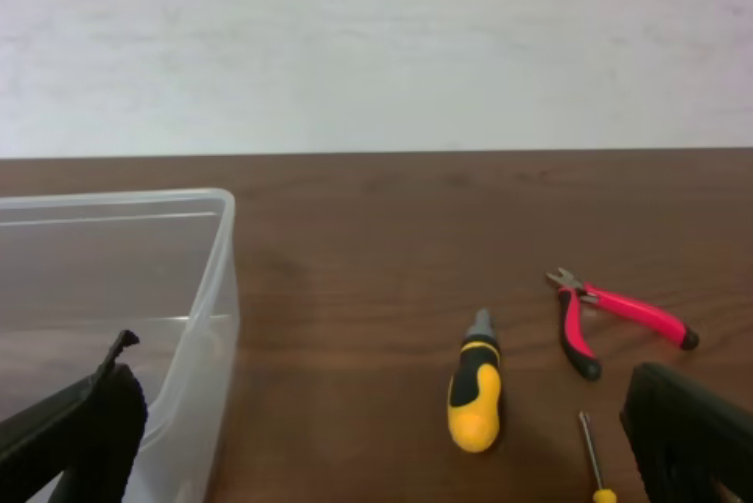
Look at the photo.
1. Could you tell me the width of the yellow-handled screwdriver near (475, 383), in inches?
1.0 inches
2. What distance is the yellow-handled screwdriver near (475, 383) from the camera at, in inches?
10.7 inches
